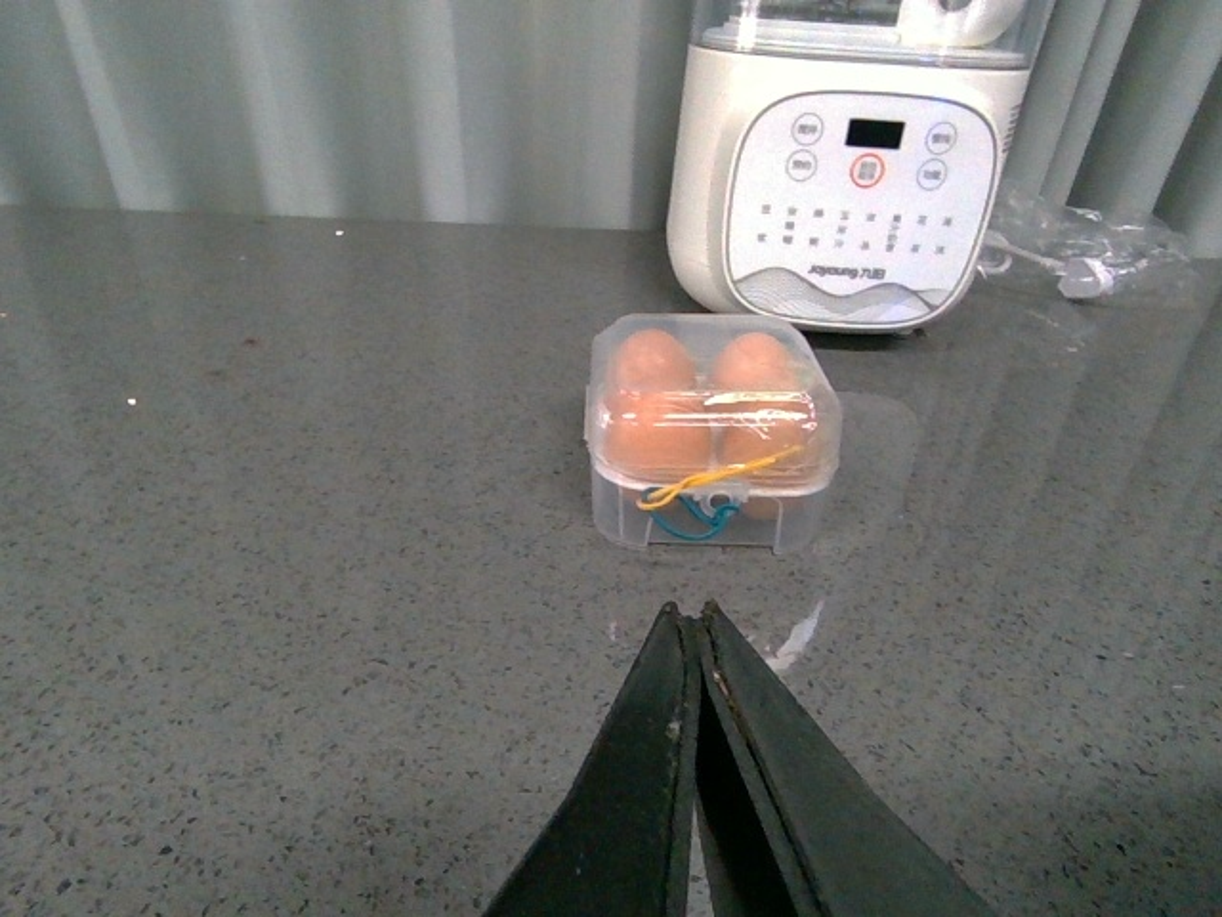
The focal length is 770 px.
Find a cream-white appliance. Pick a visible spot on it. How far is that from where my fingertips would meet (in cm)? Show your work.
Where the fingertips would meet: pixel (677, 631), depth ~ 10.2 cm
Cream-white appliance: pixel (846, 125), depth ~ 41.4 cm
Ahead = object depth - fingertip depth = 41.4 - 10.2 = 31.2 cm
Right of the fingertips ~ 12.0 cm
Down from the fingertips ~ -21.0 cm
Straight-line distance = sqrt(ahead**2 + right**2 + down**2) = sqrt(31.2**2 + 12.0**2 + (-21.0)**2) = 39.5 cm
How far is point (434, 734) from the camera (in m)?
0.23
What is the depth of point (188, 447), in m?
0.36
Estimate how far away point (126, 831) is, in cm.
20.0
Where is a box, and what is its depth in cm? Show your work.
Position in the image: (711, 409)
Edge pixels: (587, 434), (839, 434)
Apparent span = 839 - 587 = 252 px
Actual span ~ 9.7 cm
Distance from the camera = focal length * actual span / apparent span = 770 * 9.7 / 252 = 29.6 cm
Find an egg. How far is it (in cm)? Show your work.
Position in the image: (655, 434)
Edge pixels: (604, 436), (711, 436)
Apparent span = 711 - 604 = 107 px
Actual span ~ 4.1 cm
Distance from the camera = focal length * actual span / apparent span = 770 * 4.1 / 107 = 29.5 cm
